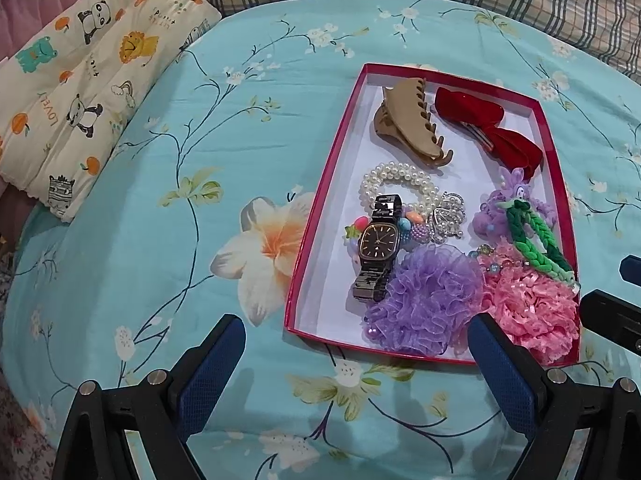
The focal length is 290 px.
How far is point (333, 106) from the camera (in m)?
0.301
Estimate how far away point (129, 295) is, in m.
0.210
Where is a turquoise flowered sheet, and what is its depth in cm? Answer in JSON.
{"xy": [164, 195], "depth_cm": 25.8}
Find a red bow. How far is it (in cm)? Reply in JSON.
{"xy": [492, 131], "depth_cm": 26.2}
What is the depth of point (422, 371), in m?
0.184
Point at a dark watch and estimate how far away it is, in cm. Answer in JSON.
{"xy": [378, 243], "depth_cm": 21.3}
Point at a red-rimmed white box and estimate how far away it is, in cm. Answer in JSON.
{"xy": [326, 177], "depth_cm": 24.1}
